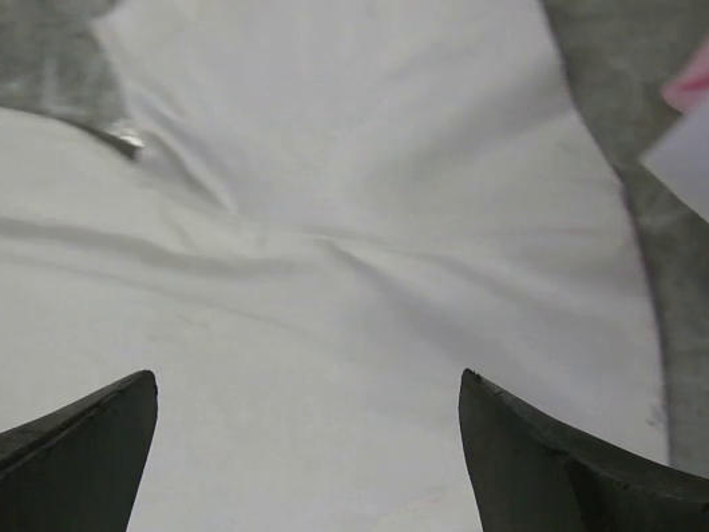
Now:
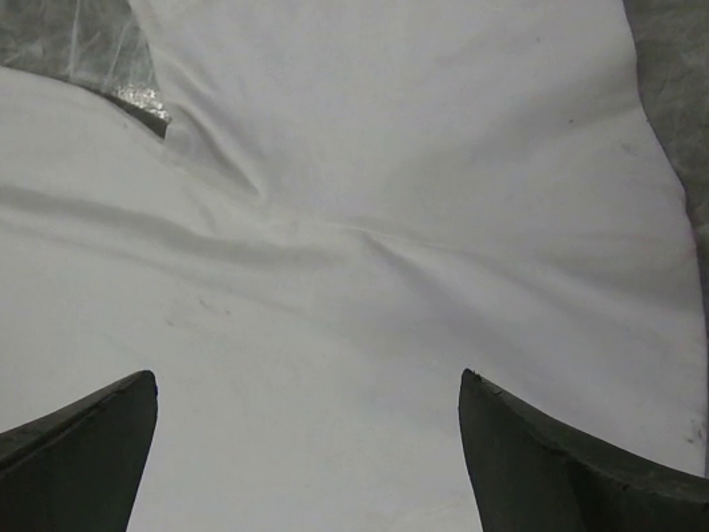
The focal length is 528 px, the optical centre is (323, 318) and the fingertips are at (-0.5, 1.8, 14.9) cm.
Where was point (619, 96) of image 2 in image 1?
[553, 99]
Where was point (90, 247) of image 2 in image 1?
[72, 270]
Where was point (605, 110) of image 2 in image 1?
[542, 112]
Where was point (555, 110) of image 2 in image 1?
[497, 115]
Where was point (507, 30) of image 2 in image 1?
[446, 43]
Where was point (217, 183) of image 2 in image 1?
[189, 203]
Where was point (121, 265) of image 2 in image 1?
[102, 285]
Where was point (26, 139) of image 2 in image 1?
[8, 171]
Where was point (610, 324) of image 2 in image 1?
[566, 314]
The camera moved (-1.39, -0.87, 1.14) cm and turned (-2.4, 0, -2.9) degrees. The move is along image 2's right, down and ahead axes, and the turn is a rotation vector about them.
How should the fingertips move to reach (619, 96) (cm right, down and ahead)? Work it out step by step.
Same point in image 1: (553, 99)
Lens distortion: small
Without the rotation = (553, 99) rotated by (2.4, 0, 2.9) degrees = (569, 85)
Parallax in x = 569 - 619 = -50 px
Pixels from centre = 569 - 323 = 246 px
Depth = (focal length × move right - pixels from centre × move ahead) / parallax = (528 × (-1.39) - 246 × 1.14) / (-50) = (-733.92 - 280.44) / (-50) = -1014.36 / (-50) = 20.3 cm
Right of the camera = (x - centre x) × depth / focal length = (619 - 323) × 20.3 / 528 = 11.4 cm
Down from the camera = (y - centre y) × depth / focal length = (96 - 318) × 20.3 / 528 = -8.5 cm
From the fingertips = (right, down, depth) - fingertips = (11.4, -8.5, 20.3) - (-0.5, 1.8, 14.9) = (11.9, -10.3, 5.4) cm
Between the fingers? no
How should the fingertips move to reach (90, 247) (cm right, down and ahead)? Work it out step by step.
Same point in image 1: (72, 270)
Lens distortion: small
Without the rotation = (72, 270) rotated by (2.4, 0, 2.9) degrees = (74, 235)
Parallax in x = 74 - 90 = -16 px
Pixels from centre = 74 - 323 = -249 px
Depth = (focal length × move right - pixels from centre × move ahead) / parallax = (528 × (-1.39) - (-249) × 1.14) / (-16) = (-733.92 - (-283.86)) / (-16) = -450.06 / (-16) = 28.1 cm
Right of the camera = (x - centre x) × depth / focal length = (90 - 323) × 28.1 / 528 = -12.4 cm
Down from the camera = (y - centre y) × depth / focal length = (247 - 318) × 28.1 / 528 = -3.8 cm
From the fingertips = (right, down, depth) - fingertips = (-12.4, -3.8, 28.1) - (-0.5, 1.8, 14.9) = (-11.9, -5.6, 13.2) cm
Between the fingers? no
